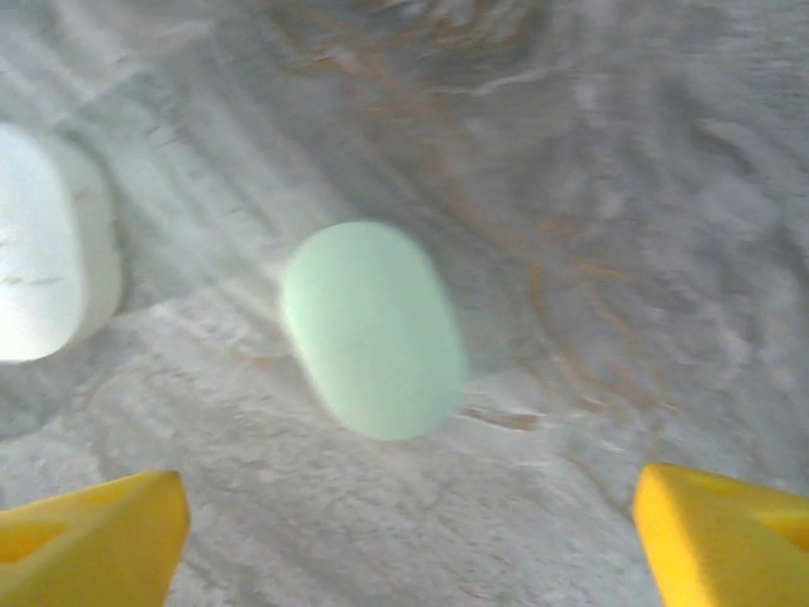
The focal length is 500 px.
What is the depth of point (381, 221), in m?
0.143
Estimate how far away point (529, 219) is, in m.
0.143
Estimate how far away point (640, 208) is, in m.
0.142
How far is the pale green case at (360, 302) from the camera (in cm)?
15.5
